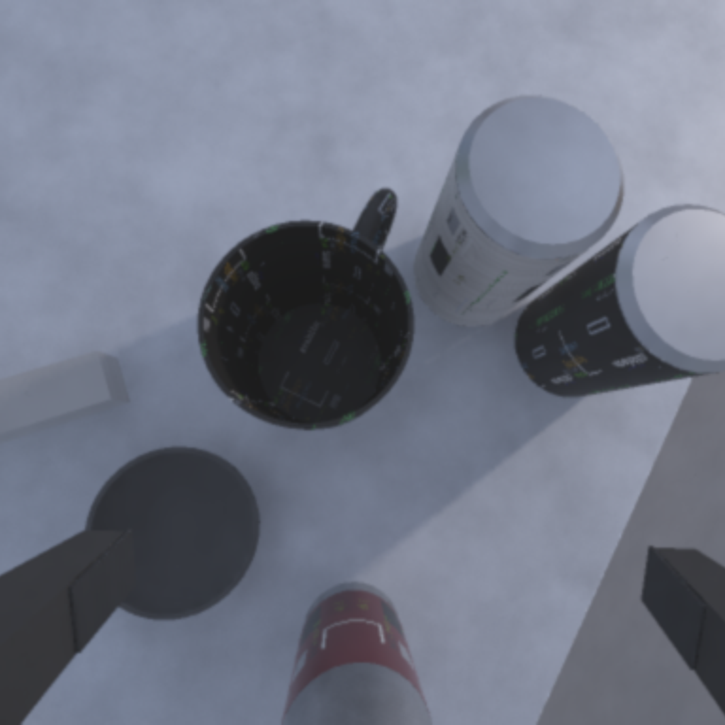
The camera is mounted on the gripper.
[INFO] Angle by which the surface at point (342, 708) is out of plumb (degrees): 22
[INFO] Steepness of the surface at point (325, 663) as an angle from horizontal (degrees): 90
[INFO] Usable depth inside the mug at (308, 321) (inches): 4
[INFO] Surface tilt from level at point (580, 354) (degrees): 90
